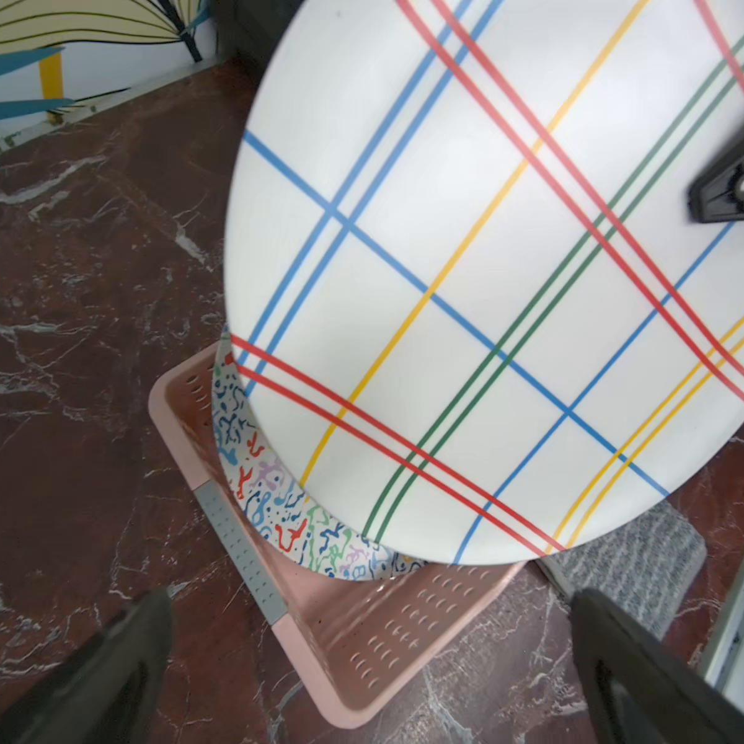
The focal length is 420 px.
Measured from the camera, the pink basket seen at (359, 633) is 29.3 centimeters away.
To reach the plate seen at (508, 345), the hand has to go right.
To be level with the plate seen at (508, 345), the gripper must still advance 9.8 centimeters.
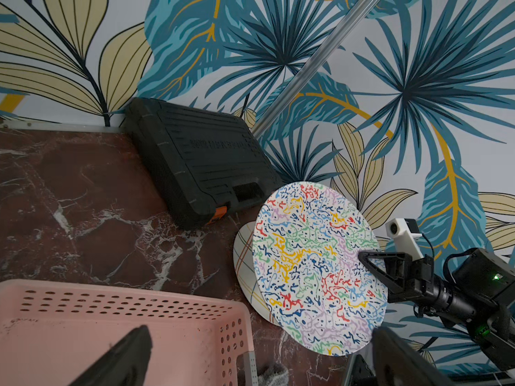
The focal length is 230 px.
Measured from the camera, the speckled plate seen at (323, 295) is 35.2 centimeters away.
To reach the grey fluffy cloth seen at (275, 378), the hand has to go right.
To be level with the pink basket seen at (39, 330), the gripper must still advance 11.4 centimeters.
